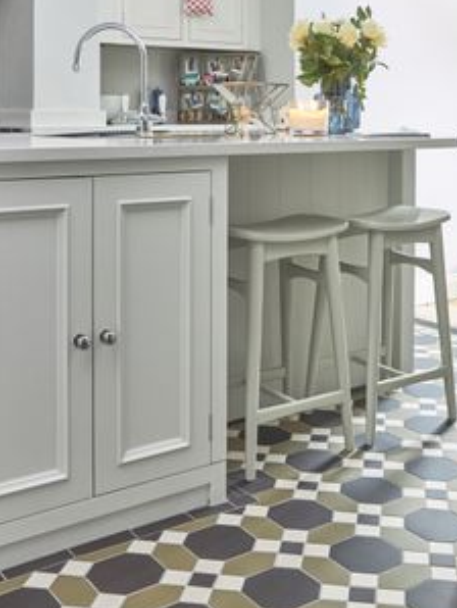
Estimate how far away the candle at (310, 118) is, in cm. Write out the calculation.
Edges: (286, 120), (328, 120)
Physical size ≈ 15.7 cm
Size in pixels = 328 − 286 = 42 px
Focal length ≈ 900 px
Depth = focal length × physical size ÷ size in pixels = 900 × 15.7 ÷ 42 = 336.4 cm
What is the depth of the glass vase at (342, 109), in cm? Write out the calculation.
Edges: (345, 85), (345, 134)
Physical size ≈ 17.3 cm
Size in pixels = 134 − 85 = 49 px
Depth = focal length × physical size ÷ size in pixels = 900 × 17.3 ÷ 49 = 317.8 cm
